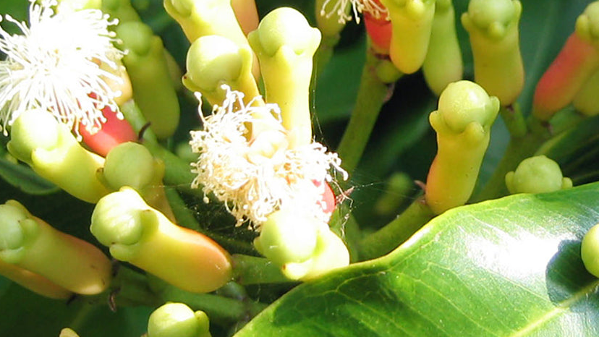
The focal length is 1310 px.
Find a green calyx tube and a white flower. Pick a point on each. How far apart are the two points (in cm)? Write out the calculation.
Green calyx tube: at (159, 244), depth ≈ 13.7 cm
White flower: at (50, 68), depth ≈ 15.0 cm
Offset in the image plane ≈ 2.3 cm
Depth offset = 15.0 − 13.7 = 1.3 cm
Distance = √(offset in the image plane² + depth offset²) = √(2.3² + 1.3²) = 2.6 cm
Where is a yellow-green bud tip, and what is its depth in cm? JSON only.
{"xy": [285, 33], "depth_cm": 13.9}
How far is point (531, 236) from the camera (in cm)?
13.1
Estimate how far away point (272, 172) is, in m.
0.137
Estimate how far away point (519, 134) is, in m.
0.162
